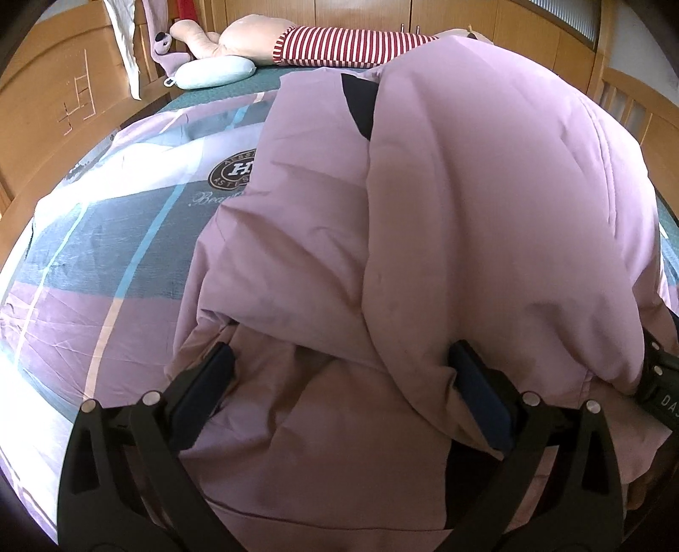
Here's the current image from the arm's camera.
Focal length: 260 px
lens-to-pixel (140, 355) distance: 13.2 cm
pixel (206, 204) depth: 22.0 cm
viewer distance to pixel (276, 329): 10.5 cm
pixel (327, 324) z distance from camera: 10.2 cm
pixel (435, 464) depth: 7.6 cm
pixel (386, 430) distance from lens: 8.5 cm
